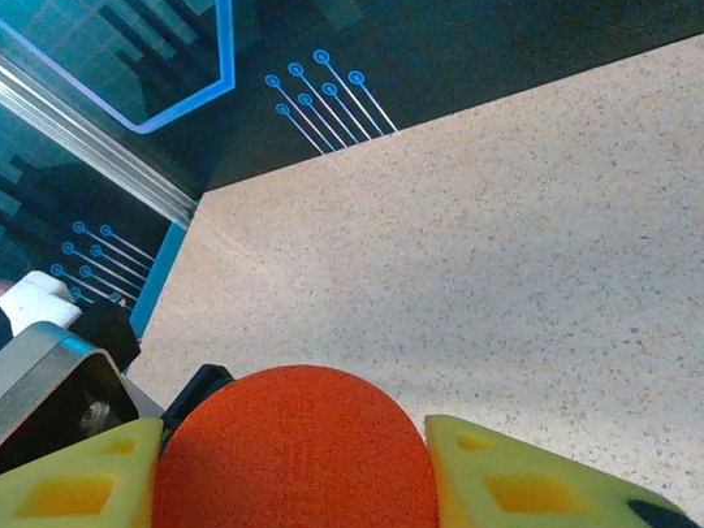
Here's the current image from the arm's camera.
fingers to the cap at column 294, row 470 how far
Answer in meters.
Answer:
0.016 meters, roughly.
